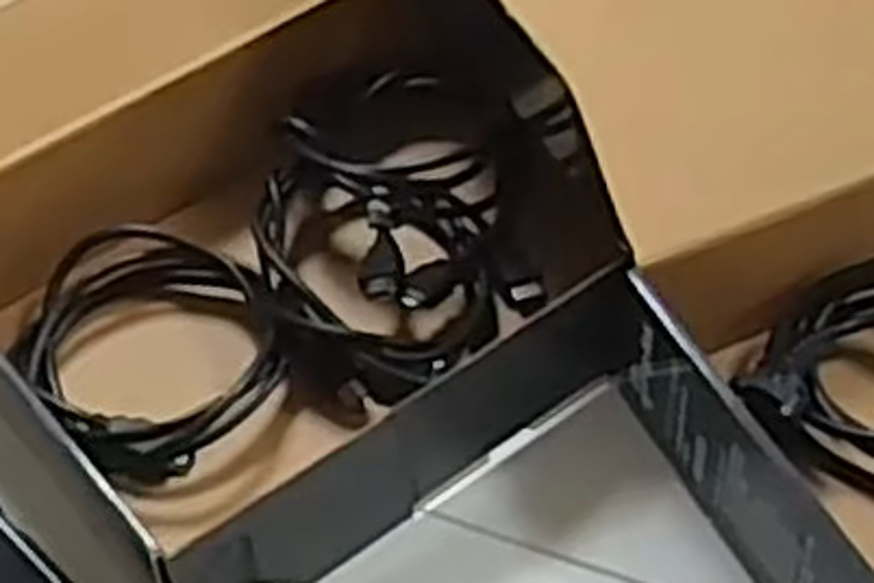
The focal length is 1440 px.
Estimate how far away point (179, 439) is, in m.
0.66
